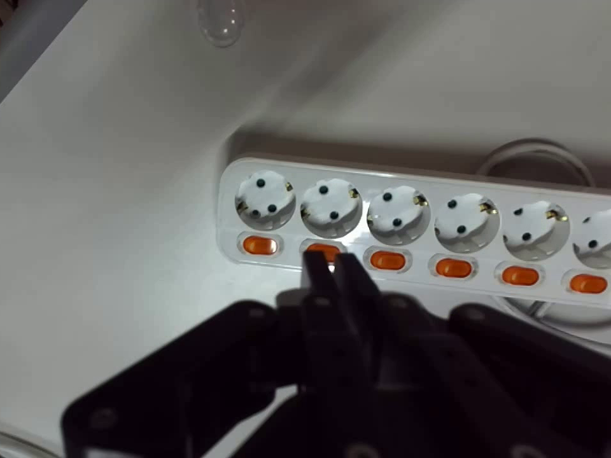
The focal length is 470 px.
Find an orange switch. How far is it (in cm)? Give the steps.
Position in the image: (518, 275)
Edge pixels: (502, 273), (538, 279)
Apparent size = √((538 − 502)² + (279 − 273)²) = 36 px
True size ≈ 2.3 cm
Distance from the camera = focal length × true size ÷ apparent size = 470 × 2.3 ÷ 36 = 30.0 cm
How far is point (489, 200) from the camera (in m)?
0.293
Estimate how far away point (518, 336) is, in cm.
11.2
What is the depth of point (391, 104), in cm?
31.9
